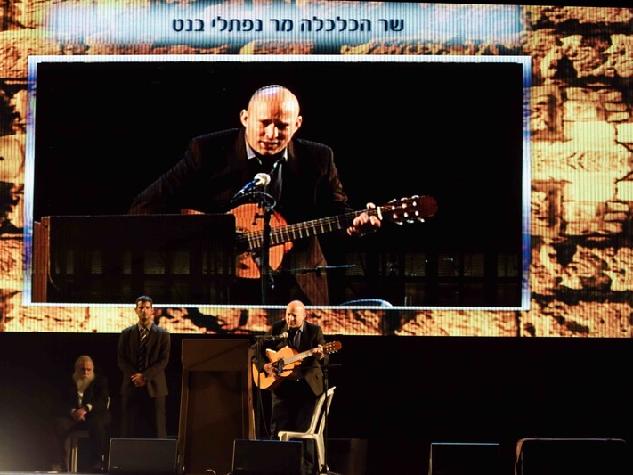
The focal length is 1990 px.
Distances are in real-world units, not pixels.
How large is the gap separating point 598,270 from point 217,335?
9.94 ft

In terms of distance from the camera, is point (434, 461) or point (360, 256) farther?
point (360, 256)

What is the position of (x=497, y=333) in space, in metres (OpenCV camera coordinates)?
(1.39, 0.74, 15.35)

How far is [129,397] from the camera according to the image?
1477cm

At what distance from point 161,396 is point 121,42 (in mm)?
2844

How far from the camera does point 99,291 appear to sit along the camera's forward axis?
1549 cm

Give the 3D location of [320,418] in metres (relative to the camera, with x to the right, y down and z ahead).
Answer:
(0.03, 1.28, 14.05)

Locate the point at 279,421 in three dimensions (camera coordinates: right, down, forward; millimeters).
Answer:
(-270, 1322, 14350)

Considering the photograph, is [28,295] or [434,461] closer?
[434,461]

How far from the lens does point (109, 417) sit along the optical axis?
49.6 feet

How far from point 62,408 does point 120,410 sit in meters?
0.75

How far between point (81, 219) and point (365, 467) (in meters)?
2.95

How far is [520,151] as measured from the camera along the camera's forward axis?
1545 cm

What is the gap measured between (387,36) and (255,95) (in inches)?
44.7

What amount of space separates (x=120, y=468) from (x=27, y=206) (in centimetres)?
372

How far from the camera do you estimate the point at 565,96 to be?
15.4m

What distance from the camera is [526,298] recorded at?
15.3 meters

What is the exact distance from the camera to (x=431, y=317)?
1539cm

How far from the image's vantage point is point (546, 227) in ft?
50.5

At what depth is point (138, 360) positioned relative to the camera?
1467cm

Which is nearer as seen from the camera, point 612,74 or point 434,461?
point 434,461
